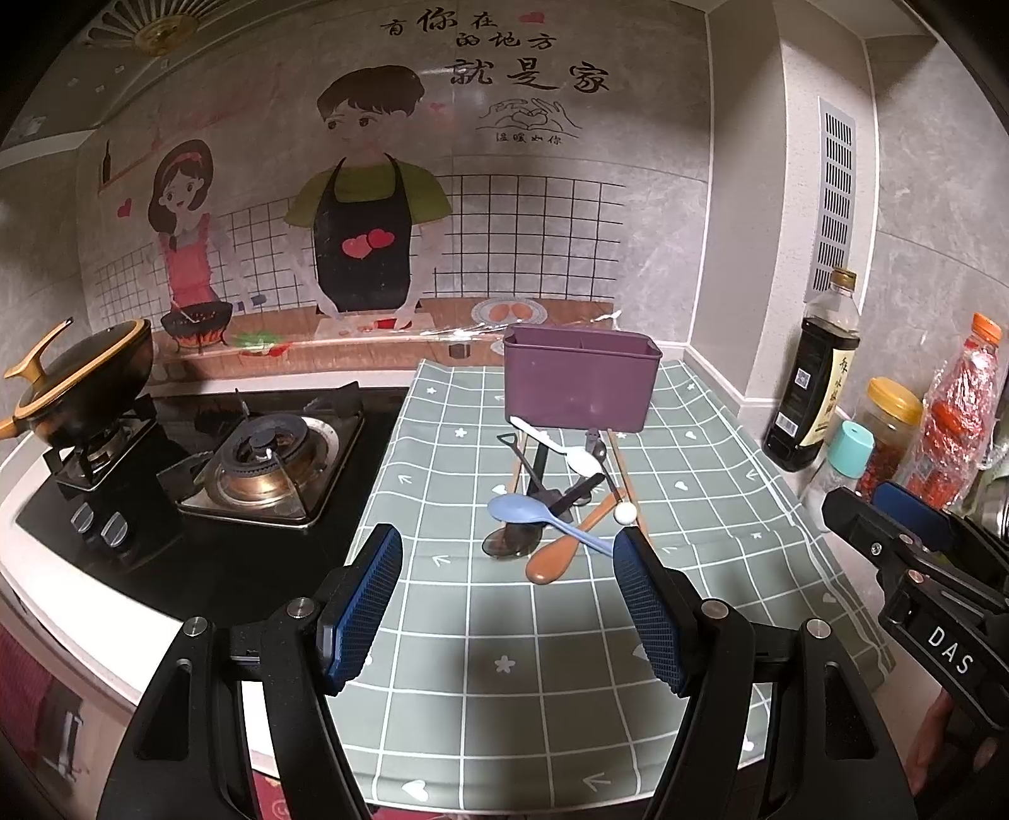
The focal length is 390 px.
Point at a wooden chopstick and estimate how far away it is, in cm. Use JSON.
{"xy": [618, 456], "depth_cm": 42.8}
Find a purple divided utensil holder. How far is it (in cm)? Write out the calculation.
Position in the image: (565, 377)
Edge pixels: (505, 374), (654, 383)
Span in the image = √((654 − 505)² + (383 − 374)²) = 149 px
Real span ≈ 18.1 cm
Distance from the camera = focal length × real span / span in the image = 390 × 18.1 / 149 = 47.4 cm
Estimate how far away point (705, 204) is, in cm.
48.1
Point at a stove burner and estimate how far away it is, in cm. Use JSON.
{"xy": [250, 453], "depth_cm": 36.8}
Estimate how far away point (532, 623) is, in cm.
25.8
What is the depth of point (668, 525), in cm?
34.0
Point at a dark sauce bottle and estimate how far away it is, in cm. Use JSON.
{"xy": [828, 342], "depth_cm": 31.3}
